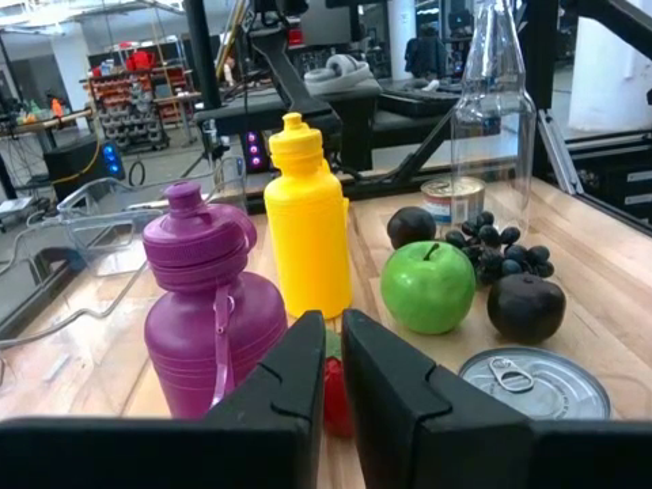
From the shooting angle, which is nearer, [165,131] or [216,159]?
[216,159]

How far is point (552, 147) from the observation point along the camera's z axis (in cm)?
71.5

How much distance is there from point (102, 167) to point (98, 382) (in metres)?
5.001

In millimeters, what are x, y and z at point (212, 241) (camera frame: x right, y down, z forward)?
(-49, -1, 187)

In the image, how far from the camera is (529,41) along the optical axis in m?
0.692

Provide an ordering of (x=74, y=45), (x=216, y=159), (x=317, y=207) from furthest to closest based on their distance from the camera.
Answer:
(x=74, y=45), (x=216, y=159), (x=317, y=207)

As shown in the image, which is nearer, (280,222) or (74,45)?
(280,222)

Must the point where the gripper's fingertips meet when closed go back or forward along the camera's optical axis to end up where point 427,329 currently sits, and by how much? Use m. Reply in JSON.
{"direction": "forward", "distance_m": 0.270}

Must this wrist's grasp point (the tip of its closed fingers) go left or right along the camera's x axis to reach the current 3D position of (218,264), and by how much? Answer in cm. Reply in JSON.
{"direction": "left", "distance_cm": 4.9}

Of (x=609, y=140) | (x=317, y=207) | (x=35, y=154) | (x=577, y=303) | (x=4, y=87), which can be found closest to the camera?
(x=317, y=207)

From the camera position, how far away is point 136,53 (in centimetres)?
454.0

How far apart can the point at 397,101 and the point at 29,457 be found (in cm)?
117.6

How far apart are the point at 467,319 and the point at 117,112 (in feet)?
17.008

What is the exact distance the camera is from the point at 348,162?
3.558 feet

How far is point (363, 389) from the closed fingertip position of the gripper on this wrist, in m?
0.026

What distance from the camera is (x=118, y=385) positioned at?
37.8 cm

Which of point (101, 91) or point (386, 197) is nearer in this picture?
point (386, 197)

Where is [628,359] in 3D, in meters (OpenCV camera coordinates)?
(0.227, 0.087, 0.345)

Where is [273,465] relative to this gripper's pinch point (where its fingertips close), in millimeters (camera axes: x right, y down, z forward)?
(-6, -2, -74)

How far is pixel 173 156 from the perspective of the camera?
498.1 cm

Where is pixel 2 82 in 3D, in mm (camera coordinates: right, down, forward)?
(-3047, -1530, 3893)

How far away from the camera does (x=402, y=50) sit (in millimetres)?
4705

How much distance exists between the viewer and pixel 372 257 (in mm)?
558

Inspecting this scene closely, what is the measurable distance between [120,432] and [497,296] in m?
0.372

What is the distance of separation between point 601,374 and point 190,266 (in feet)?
1.014

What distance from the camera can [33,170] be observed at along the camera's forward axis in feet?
15.824

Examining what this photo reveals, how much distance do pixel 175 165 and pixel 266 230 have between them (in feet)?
14.461
